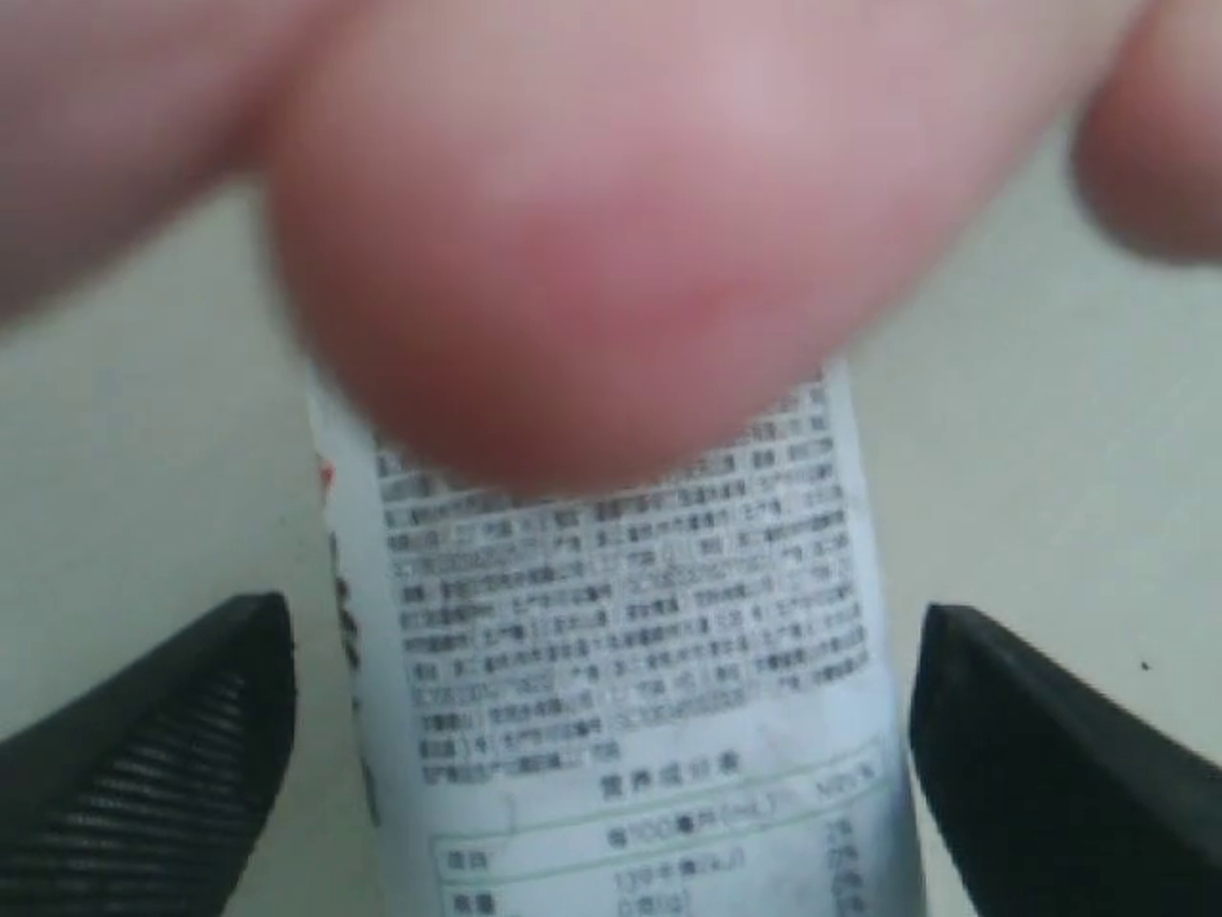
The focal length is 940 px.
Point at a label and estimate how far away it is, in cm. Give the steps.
Pixel: (625, 702)
Edge pixels: (351, 663), (885, 639)
Size in pixels = sqrt((885 - 351)^2 + (663 - 639)^2) = 535 px
Actual size ≈ 5.6 cm
Depth = focal length * actual size / size in pixels = 940 * 5.6 / 535 = 9.8 cm
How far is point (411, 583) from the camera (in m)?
0.09
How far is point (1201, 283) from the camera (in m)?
0.17
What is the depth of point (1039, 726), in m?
0.09
